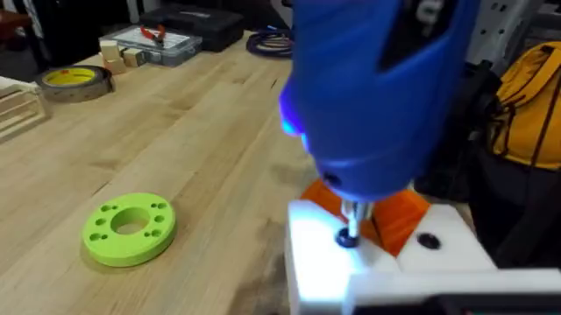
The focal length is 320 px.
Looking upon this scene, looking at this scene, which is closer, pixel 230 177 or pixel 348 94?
pixel 348 94

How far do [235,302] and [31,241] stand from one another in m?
0.220

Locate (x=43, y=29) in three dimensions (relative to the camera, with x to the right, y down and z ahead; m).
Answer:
(-1.590, -0.890, 2.162)

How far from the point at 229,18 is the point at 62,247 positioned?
706 millimetres

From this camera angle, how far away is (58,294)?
28.3 centimetres

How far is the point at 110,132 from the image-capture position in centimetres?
48.8

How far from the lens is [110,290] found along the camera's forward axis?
0.950 feet

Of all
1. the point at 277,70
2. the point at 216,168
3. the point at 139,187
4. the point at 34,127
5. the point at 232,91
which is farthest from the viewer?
the point at 277,70

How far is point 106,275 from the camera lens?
0.301m

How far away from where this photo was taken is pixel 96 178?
1.325 ft

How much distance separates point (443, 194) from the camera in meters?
0.421

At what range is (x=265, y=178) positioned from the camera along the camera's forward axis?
16.95 inches

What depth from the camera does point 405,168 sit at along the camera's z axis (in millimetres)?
93

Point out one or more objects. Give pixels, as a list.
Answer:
- white holder (319, 262)
- dark screw (348, 237)
- green ring disc (130, 229)

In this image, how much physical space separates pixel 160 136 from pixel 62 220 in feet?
0.610

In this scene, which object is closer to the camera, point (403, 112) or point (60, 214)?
point (403, 112)

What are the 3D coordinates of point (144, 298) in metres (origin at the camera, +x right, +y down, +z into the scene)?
(-0.120, 0.124, 0.285)

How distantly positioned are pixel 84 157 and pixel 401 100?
0.466m
